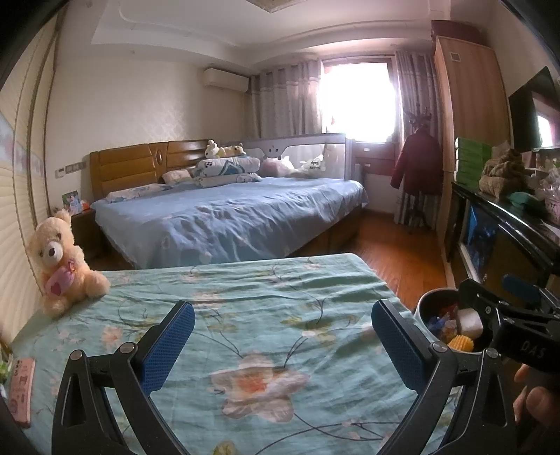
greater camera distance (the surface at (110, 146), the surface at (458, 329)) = The surface at (110, 146)
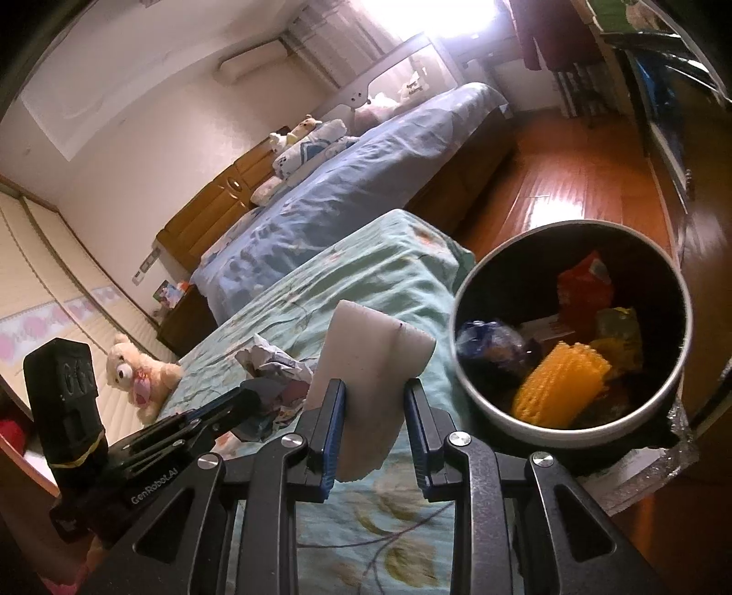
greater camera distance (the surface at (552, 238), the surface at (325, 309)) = The surface at (325, 309)
